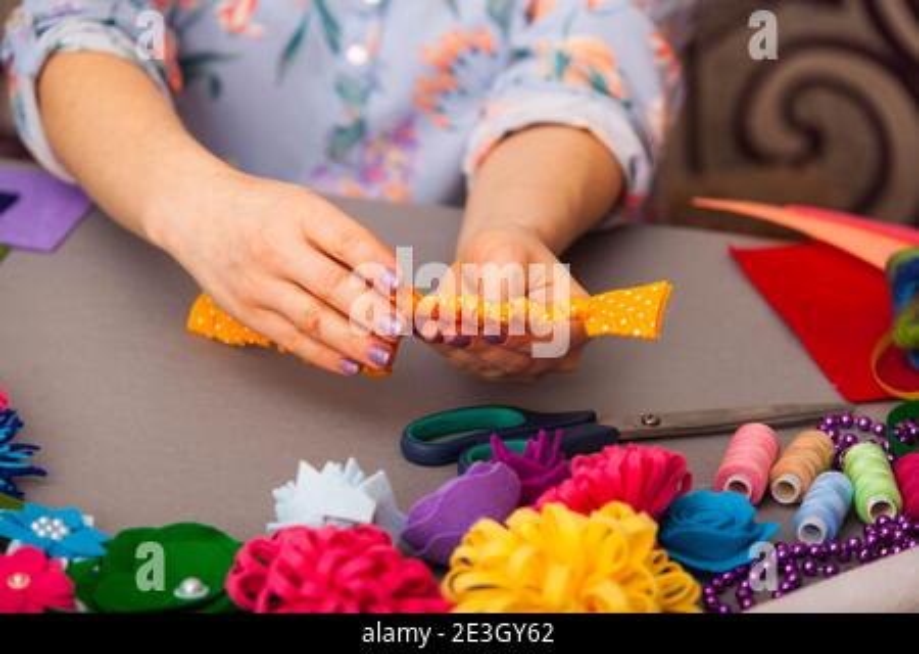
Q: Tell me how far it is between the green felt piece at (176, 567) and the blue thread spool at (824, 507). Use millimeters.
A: That's roughly 283 mm.
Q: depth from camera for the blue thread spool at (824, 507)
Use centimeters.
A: Approximately 94.2 cm.
